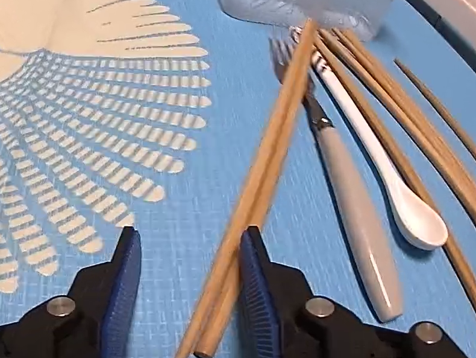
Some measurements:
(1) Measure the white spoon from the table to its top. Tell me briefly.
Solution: The white spoon rises 2.0 centimeters from the table.
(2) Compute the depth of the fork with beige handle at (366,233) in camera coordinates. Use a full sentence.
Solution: Measured from the camera, the fork with beige handle at (366,233) is 13.9 centimeters away.
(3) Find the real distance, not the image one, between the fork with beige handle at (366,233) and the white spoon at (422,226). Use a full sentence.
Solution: The white spoon at (422,226) lies at a distance from the fork with beige handle at (366,233) of about 3.2 centimeters.
